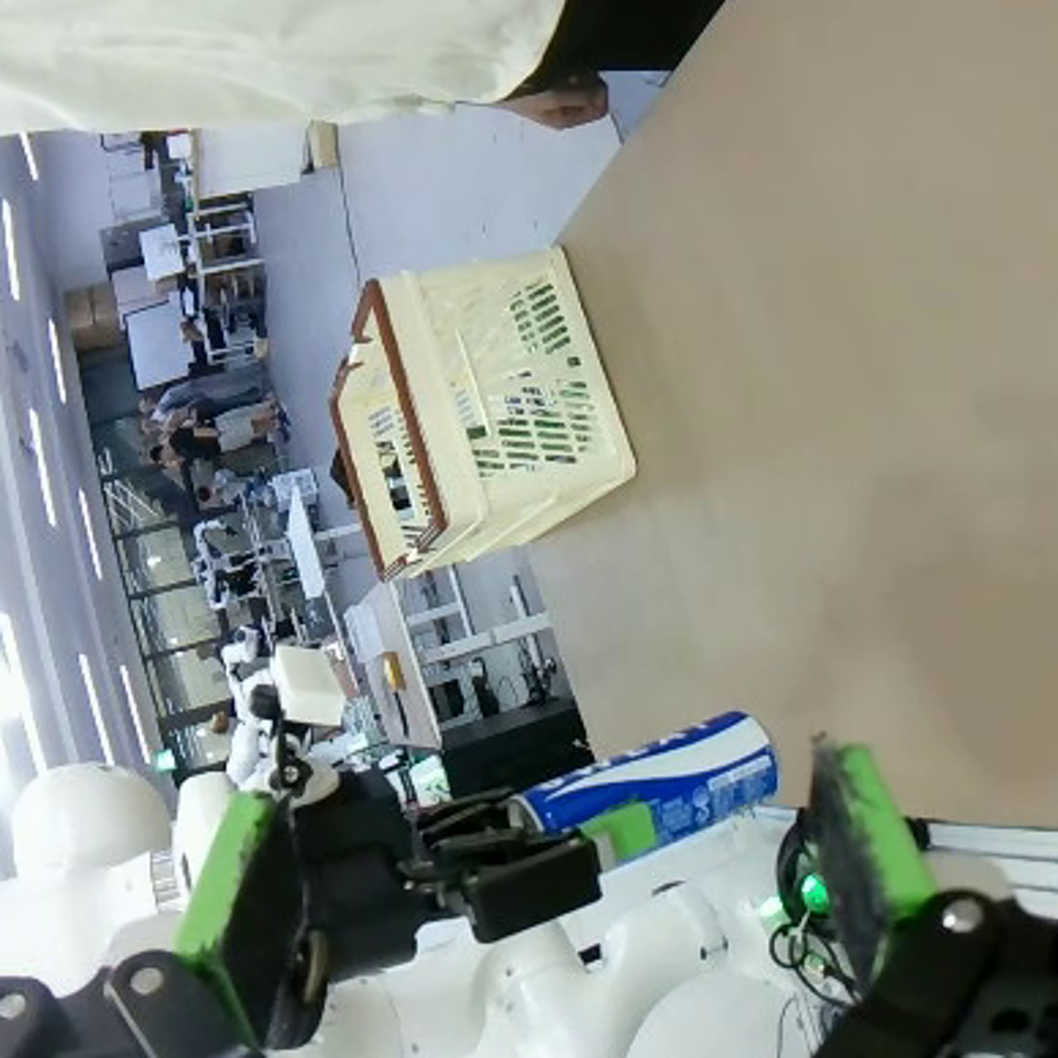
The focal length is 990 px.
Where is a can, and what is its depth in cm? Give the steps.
Position in the image: (663, 792)
Edge pixels: (633, 752), (667, 841)
Span in the image = sqrt((667 - 633)^2 + (841 - 752)^2) = 95 px
Actual span ≈ 4.7 cm
Depth = focal length * actual span / span in the image = 990 * 4.7 / 95 = 49.0 cm
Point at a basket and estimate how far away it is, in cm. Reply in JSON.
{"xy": [475, 415], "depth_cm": 90.9}
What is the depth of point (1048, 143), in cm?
44.1
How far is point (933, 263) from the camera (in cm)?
54.4
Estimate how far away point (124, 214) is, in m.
5.284
